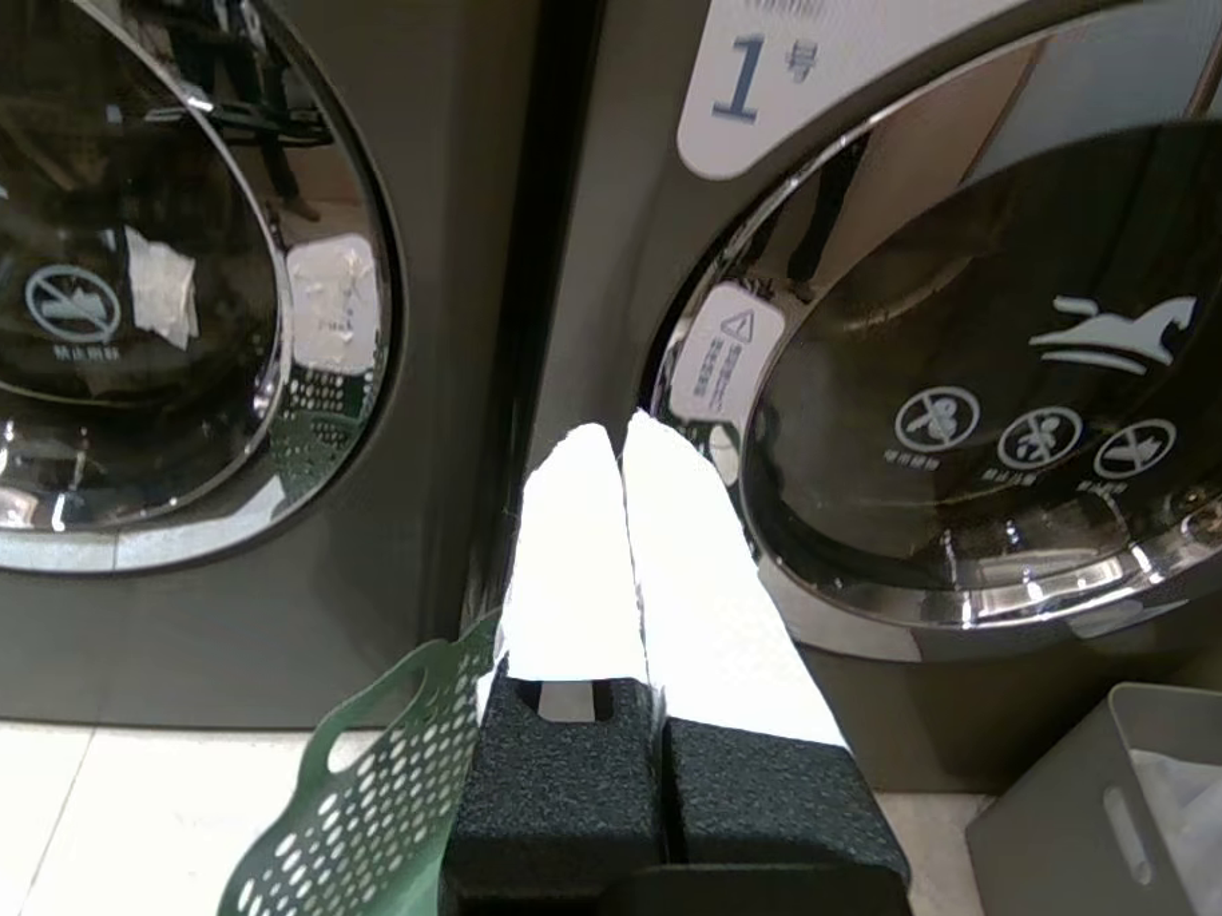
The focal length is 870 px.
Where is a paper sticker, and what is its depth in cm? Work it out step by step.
Pixel: (737, 325)
Endpoints: (684, 341), (761, 373)
Apparent size = √((761 − 684)² + (373 − 341)²) = 83 px
Actual size ≈ 5.2 cm
Depth = focal length × actual size ÷ apparent size = 870 × 5.2 ÷ 83 = 54.5 cm
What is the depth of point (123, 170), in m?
0.481
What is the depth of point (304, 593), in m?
0.754
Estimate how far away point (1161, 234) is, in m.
0.473
